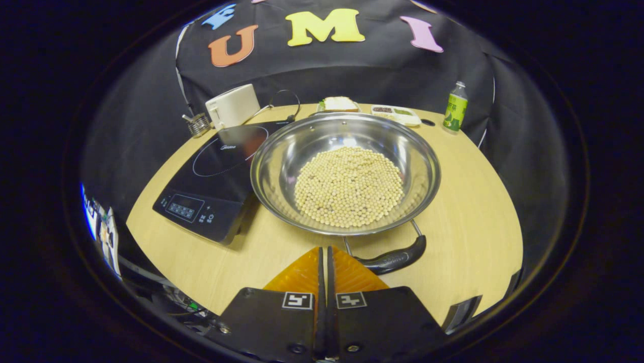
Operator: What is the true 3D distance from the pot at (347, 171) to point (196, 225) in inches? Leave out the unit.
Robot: 9.9
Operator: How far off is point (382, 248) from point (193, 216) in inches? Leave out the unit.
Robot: 10.8
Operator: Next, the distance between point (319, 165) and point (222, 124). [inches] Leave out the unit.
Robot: 17.3
